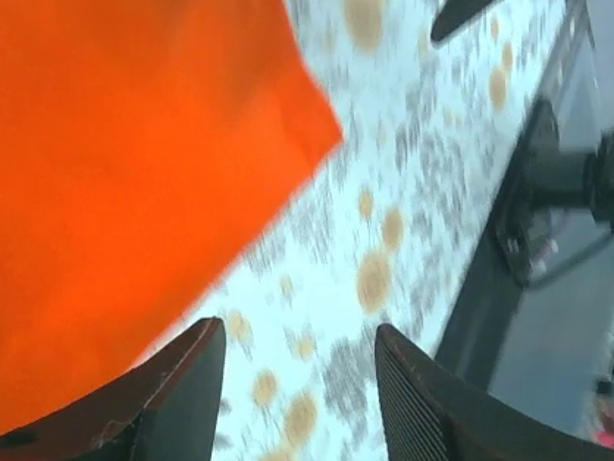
For alignment with the orange cloth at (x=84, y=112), the direction of travel is left.
Measured from the camera, the orange cloth is 0.201 metres away.
